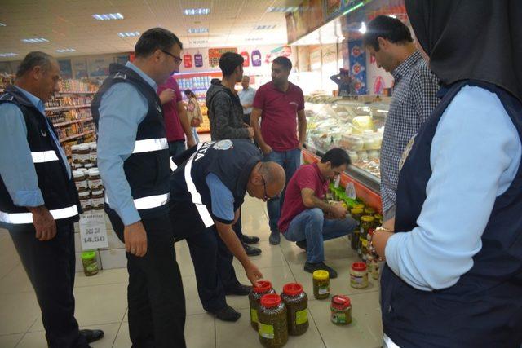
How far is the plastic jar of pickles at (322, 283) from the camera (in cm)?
290.2
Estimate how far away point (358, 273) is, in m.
3.04
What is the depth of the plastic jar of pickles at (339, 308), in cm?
257.0
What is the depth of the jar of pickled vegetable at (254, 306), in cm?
255.1
